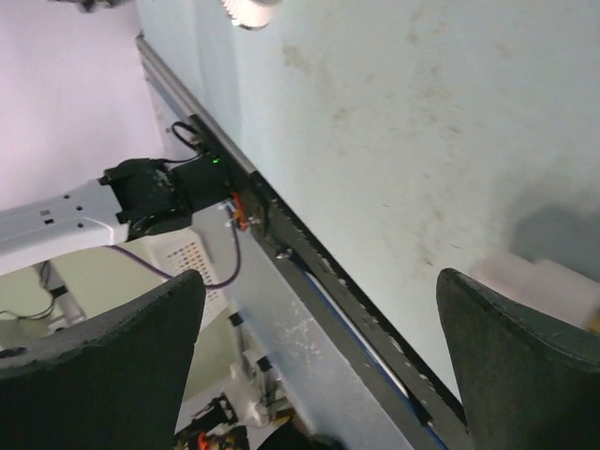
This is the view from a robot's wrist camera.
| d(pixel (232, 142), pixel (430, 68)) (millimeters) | 340 |
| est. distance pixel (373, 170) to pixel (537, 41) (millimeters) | 136 |
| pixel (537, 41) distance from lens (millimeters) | 152 |
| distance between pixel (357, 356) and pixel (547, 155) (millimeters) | 314 |
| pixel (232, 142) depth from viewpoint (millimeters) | 505 |
